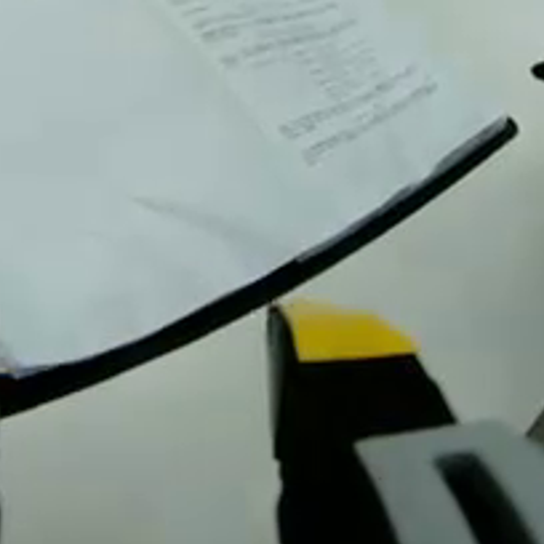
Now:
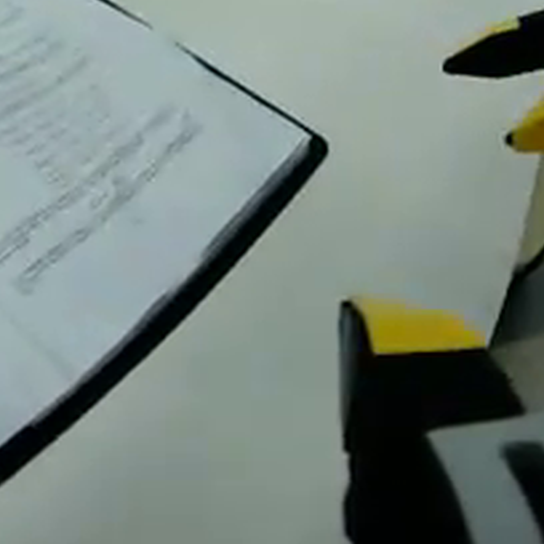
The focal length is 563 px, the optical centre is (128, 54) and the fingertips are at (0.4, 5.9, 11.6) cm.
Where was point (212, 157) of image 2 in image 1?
[442, 106]
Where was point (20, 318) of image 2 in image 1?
[303, 179]
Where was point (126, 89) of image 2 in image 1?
[383, 47]
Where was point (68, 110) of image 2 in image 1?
[340, 51]
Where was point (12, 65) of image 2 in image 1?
[297, 10]
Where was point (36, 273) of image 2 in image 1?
[317, 151]
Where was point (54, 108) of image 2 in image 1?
[330, 47]
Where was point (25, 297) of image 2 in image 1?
[309, 165]
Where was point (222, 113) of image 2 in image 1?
[451, 79]
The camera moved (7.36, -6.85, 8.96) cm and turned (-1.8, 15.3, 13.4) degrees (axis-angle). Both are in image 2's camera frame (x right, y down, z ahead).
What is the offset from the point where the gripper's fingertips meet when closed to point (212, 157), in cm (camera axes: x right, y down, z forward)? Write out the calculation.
In image 1: (442, 106)
Lens distortion: significant, but it mostly cancels in the depth
Corrected for the turn = (442, 106) rotated by (1.8, -15.3, -13.4) degrees = (269, 34)
Parallax in y = 34 − 157 = -123 px
Pixels from centre = 34 − 54 = -20 px
Depth = (focal length × move down − pixels from centre × move ahead) ÷ parallax = (563 × (-6.85) − (-20) × 8.96) ÷ (-123) = (-3856.55 − (-179.2)) ÷ (-123) = -3677.35 ÷ (-123) = 29.9 cm
Right of the camera = (x − centre x) × depth ÷ focal length = (212 − 128) × 29.9 ÷ 563 = 4.5 cm
Down from the camera = (y − centre y) × depth ÷ focal length = (157 − 54) × 29.9 ÷ 563 = 5.5 cm
Offset = (right, down, depth) − fingertips = (4.5, 5.5, 29.9) − (0.4, 5.9, 11.6) = (4.1, -0.4, 18.3) cm
Would the fingertips close on that exact spot? no
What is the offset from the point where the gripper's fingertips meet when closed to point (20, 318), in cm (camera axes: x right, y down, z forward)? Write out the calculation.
In image 1: (303, 179)
Lens distortion: too large to triangulate
Depth ≈ 21.8 cm
Right of the camera ≈ -4.6 cm
Down from the camera ≈ 11.3 cm
Offset = (right, down, depth) − fingertips = (-4.6, 11.3, 21.8) − (0.4, 5.9, 11.6) = (-5.0, 5.4, 10.2) cm
Would the fingertips close on that exact spot? no
